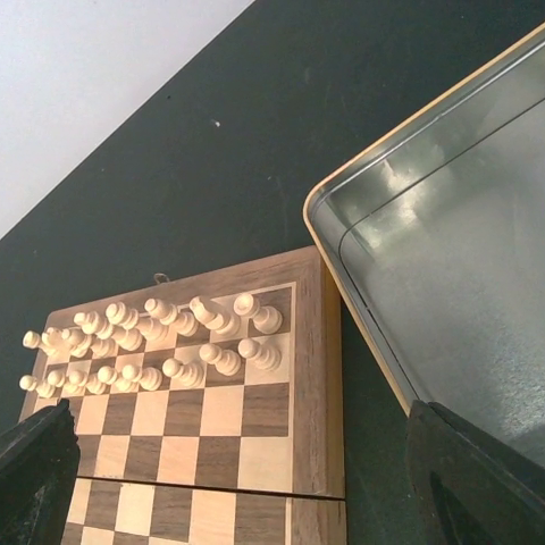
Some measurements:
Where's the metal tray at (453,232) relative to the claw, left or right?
Right, I think.
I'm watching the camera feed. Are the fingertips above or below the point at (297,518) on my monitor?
The fingertips appear above the point at (297,518) in the 2D image.
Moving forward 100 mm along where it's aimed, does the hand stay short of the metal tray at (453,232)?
yes
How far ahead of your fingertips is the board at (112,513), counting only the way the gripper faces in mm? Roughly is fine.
Something like 116 mm.
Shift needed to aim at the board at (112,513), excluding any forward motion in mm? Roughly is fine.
80 mm to the left and 193 mm down, roughly.
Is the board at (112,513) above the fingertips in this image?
No.
